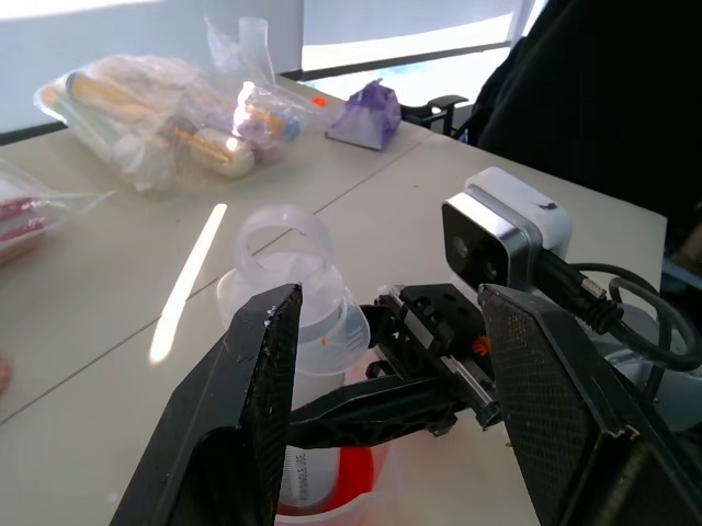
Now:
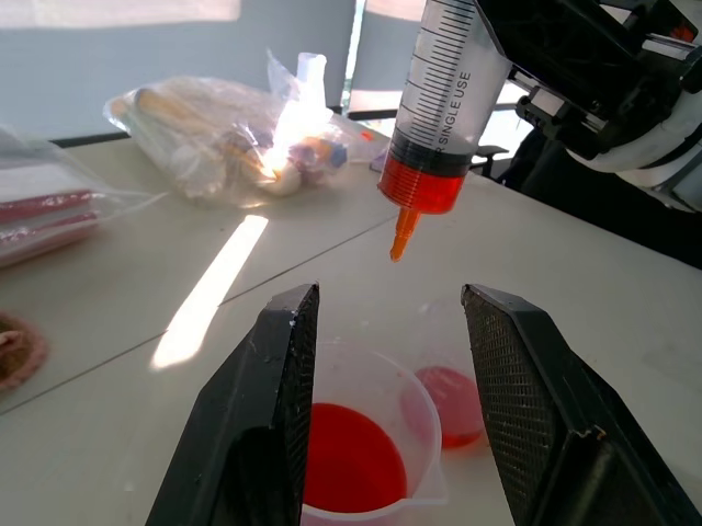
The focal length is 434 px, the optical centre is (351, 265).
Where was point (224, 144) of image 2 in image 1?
[168, 130]
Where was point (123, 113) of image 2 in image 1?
[55, 102]
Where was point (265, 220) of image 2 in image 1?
[223, 205]
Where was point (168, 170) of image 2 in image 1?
[113, 163]
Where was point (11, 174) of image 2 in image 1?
out of view
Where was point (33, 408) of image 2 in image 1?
[4, 433]
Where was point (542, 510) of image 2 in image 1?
on the gripper
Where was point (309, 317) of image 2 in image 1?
on the gripper
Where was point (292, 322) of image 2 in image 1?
on the gripper
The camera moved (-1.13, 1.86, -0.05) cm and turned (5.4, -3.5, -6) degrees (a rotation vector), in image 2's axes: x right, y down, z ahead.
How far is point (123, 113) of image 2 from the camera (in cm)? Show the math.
Same point in image 1: (55, 102)
Lens distortion: small
Corrected for the turn = (55, 102) rotated by (-5.4, 3.5, 6) degrees = (116, 126)
Shift in y = 126 - 113 = 13 px
Pixels from centre = 126 - 265 = -139 px
Depth = (focal length * move down - pixels from centre * move ahead) / shift = (434 * 1.86 - (-139) * (-0.05)) / 13 = (807.24 - 6.95) / 13 = 800.29 / 13 = 61.6 cm
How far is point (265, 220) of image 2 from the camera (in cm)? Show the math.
Same point in image 1: (223, 205)
Lens distortion: small
Corrected for the turn = (223, 205) rotated by (-5.4, 3.5, 6) degrees = (257, 235)
Shift in y = 235 - 220 = 15 px
Pixels from centre = 235 - 265 = -30 px
Depth = (focal length * move down - pixels from centre * move ahead) / shift = (434 * 1.86 - (-30) * (-0.05)) / 15 = (807.24 - 1.5) / 15 = 805.74 / 15 = 53.7 cm
